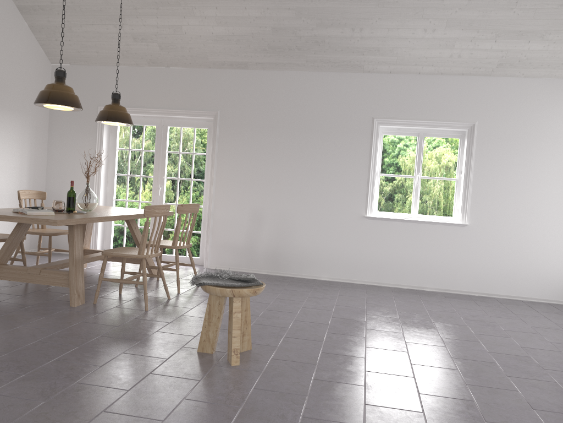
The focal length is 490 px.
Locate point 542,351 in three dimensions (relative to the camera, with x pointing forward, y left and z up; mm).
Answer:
(3780, -2022, -1085)

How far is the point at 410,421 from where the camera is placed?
242 cm

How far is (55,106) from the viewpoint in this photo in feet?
14.3

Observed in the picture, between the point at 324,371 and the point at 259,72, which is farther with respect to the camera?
the point at 259,72

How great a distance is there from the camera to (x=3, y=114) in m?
6.02

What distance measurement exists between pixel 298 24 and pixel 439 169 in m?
2.49

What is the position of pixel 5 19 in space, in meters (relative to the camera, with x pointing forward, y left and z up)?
(5.94, 3.36, 2.33)

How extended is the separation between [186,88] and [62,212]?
2.74 metres

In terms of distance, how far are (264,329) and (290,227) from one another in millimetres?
2590

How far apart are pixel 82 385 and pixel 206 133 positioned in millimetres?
4574

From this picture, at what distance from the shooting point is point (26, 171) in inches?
256

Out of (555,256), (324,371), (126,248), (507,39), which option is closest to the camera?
(324,371)

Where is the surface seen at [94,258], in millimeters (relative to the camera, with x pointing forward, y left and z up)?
(5156, 1974, -497)

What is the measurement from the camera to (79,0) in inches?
231

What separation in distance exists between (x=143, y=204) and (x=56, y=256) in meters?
1.33

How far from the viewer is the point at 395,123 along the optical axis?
607cm

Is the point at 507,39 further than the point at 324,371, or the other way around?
the point at 507,39

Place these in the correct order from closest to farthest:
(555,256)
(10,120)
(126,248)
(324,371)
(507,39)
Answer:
(324,371) < (126,248) < (507,39) < (555,256) < (10,120)

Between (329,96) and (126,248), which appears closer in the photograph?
(126,248)

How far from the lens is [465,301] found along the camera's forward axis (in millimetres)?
5523

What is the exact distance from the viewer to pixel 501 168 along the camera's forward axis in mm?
5845

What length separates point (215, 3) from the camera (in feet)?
18.4

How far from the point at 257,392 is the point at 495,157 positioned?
450 centimetres
